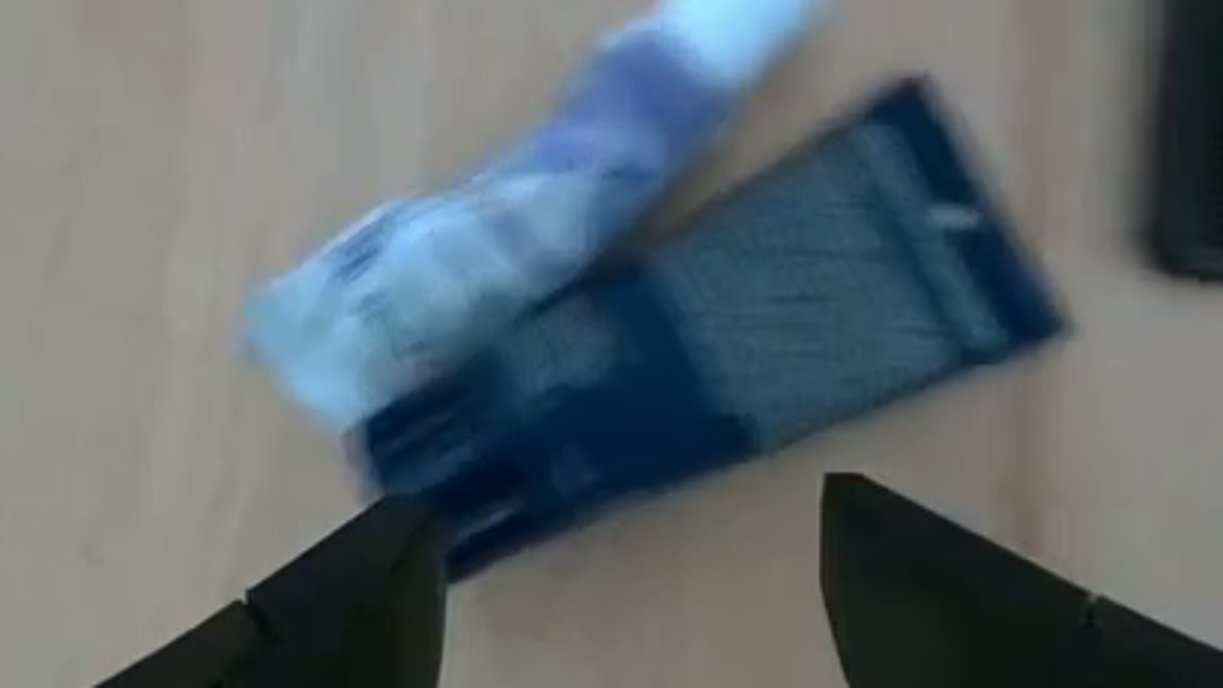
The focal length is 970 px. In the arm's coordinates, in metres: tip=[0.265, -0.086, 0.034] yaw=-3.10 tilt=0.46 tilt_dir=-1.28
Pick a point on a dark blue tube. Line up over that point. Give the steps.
Dark blue tube: pixel (725, 330)
Spot straight below the gripper: (634, 494)
Gap right in the picture ≈ 0.013 m
Gap up in the picture ≈ 0.022 m
Picture right, in the arm's axes = (cos(yaw), sin(yaw)) = (cos(-3.10), sin(-3.10)) = (-0.999, -0.042)
Picture up, in the arm's axes = (-sin(yaw), cos(yaw)) = (0.042, -0.999)
Move = gap right · picture right + gap up · picture up = 0.013 · (-0.999, -0.042) + 0.022 · (0.042, -0.999) = (-0.012, -0.023) m
Goal = tip + move = (0.265, -0.086) + (-0.012, -0.023) = (0.253, -0.109) m
Distance to move = √((-0.012)² + (-0.023)²) = 0.026 m
Already lined up (within 0.02 m)? 0.026 ≥ 0.02, so no
